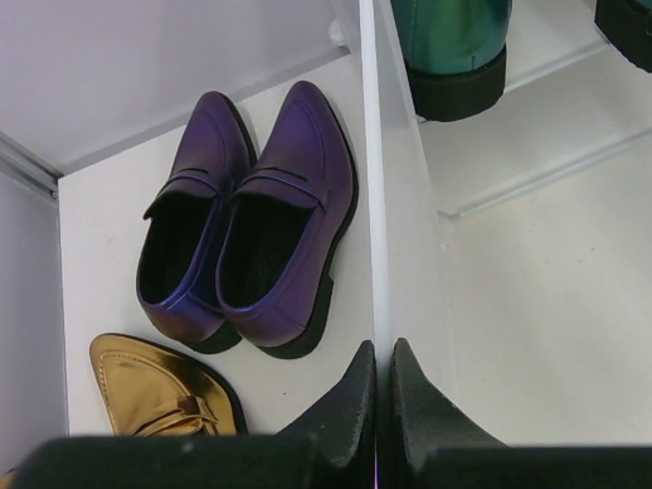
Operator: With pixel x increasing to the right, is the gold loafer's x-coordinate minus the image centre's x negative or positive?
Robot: negative
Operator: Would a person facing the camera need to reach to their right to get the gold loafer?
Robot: yes
